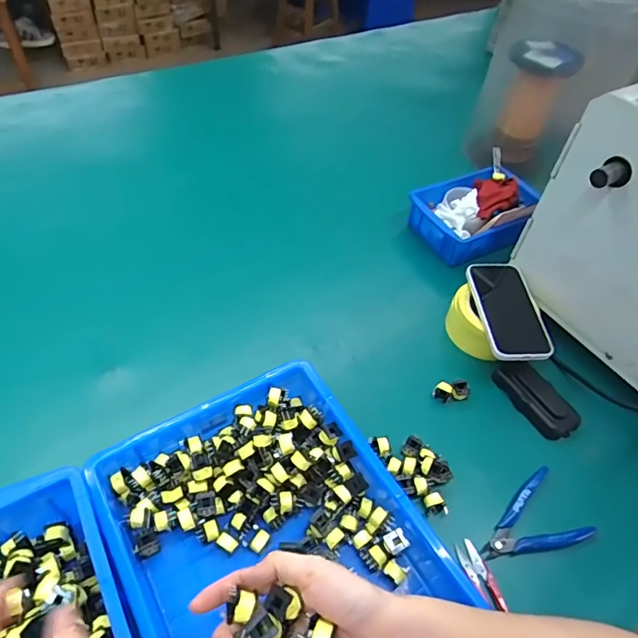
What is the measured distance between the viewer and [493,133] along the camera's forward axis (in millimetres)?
806

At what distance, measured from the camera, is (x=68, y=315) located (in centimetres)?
73.0

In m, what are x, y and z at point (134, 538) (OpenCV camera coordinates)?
(-0.170, 0.202, 0.440)

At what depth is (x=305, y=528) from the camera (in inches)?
18.17

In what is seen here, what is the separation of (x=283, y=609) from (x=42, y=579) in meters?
0.208

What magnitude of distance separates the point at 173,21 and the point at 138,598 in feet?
8.401

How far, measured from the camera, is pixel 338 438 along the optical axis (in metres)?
0.486

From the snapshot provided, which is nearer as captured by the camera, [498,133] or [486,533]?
[486,533]

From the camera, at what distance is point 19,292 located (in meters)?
0.704

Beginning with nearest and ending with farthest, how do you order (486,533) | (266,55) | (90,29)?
(486,533) → (266,55) → (90,29)

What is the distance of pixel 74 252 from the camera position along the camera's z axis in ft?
2.406

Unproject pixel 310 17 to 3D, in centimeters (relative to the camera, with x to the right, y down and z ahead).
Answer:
(-3.8, -141.3, 223.4)

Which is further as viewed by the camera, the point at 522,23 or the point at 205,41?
the point at 205,41

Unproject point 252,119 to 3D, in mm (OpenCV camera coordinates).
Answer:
(-129, -384, 921)

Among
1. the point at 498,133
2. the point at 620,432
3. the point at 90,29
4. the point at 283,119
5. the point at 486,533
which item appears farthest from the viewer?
the point at 90,29

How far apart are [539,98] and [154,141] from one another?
2.148 feet

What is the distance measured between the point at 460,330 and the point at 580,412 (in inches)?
6.61

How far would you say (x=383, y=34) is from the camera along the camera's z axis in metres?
1.142

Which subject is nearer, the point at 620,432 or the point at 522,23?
the point at 620,432

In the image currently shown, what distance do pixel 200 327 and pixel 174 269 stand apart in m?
0.103

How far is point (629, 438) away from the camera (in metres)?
0.562

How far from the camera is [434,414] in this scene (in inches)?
22.60

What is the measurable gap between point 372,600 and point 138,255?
0.618 m
